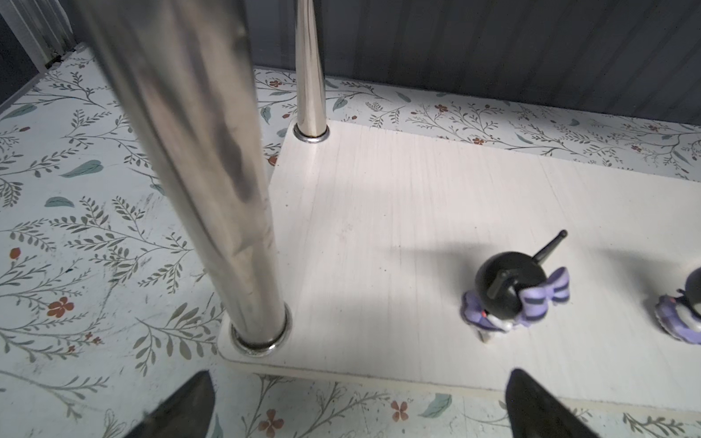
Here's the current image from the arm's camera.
Now determine: the spot at pixel (382, 109) or the spot at pixel (12, 386), which is farther from the camera?
a. the spot at pixel (382, 109)
b. the spot at pixel (12, 386)
Answer: a
Please report the distance between the lens and the shelf at (393, 208).
a. 38.0 cm
b. 21.9 cm
c. 65.9 cm
Answer: b
What's the depth of the spot at pixel (539, 208) in this frame?
a. 12.7 cm
b. 23.7 cm
Answer: b
